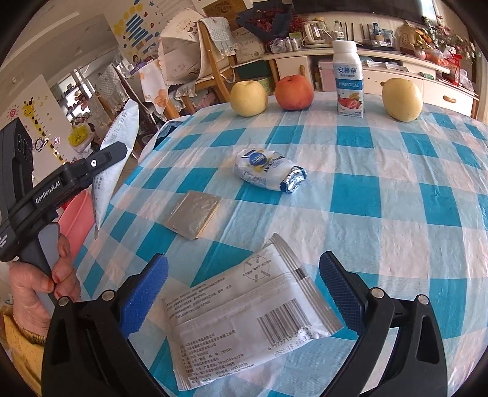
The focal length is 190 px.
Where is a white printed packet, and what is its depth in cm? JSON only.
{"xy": [244, 321], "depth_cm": 11.6}
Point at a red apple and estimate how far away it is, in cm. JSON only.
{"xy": [294, 92], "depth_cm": 29.5}
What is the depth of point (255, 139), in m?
0.303
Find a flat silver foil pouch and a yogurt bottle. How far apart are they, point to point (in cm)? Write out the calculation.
Flat silver foil pouch: pixel (194, 217), depth ≈ 21.9 cm
Yogurt bottle: pixel (349, 79), depth ≈ 21.8 cm
Gap across the image ≈ 31.2 cm
Depth gap = 21.9 - 21.8 = 0.1 cm
Straight-line distance = √(gap across the image² + depth gap²) = √(31.2² + 0.1²) = 31.2 cm
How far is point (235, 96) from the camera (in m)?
0.336
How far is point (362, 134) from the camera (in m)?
0.230
